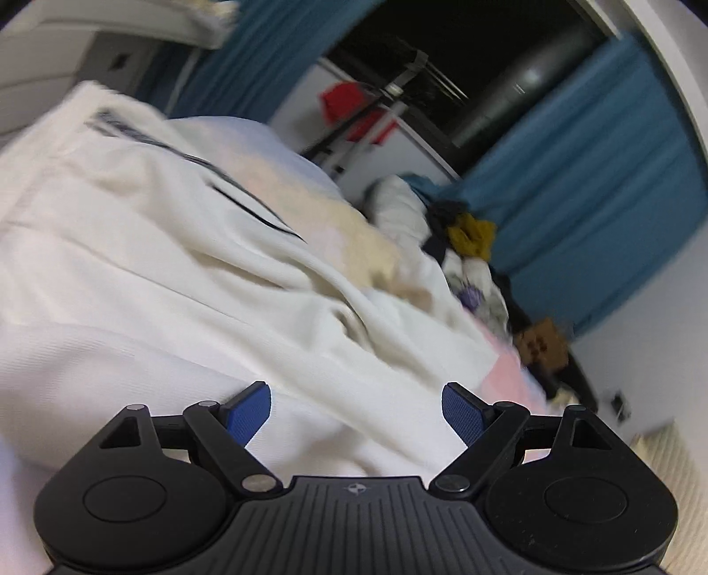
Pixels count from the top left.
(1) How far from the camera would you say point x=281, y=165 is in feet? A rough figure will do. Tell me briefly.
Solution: 2ft or so.
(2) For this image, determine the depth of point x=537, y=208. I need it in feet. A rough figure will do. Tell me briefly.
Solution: It's roughly 5ft from the lens.
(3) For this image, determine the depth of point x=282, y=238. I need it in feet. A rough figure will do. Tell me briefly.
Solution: That's 1ft.
